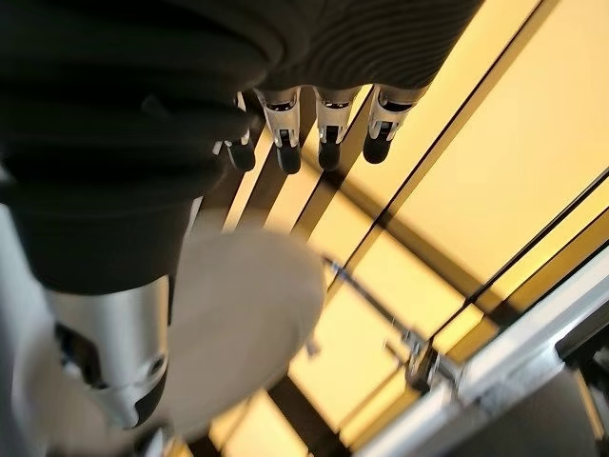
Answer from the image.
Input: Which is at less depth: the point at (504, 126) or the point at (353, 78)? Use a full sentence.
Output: The nearer to the camera, of the point at (504, 126) and the point at (353, 78), is the point at (353, 78).
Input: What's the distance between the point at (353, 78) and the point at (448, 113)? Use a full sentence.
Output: Taking depth into account, the point at (353, 78) and the point at (448, 113) are 71.7cm apart.
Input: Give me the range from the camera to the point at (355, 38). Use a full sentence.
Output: Looking through the camera, the point at (355, 38) is about 6.6cm away.
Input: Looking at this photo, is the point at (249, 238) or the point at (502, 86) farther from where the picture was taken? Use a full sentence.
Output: Of the point at (249, 238) and the point at (502, 86), the more distant from the viewpoint is the point at (502, 86).
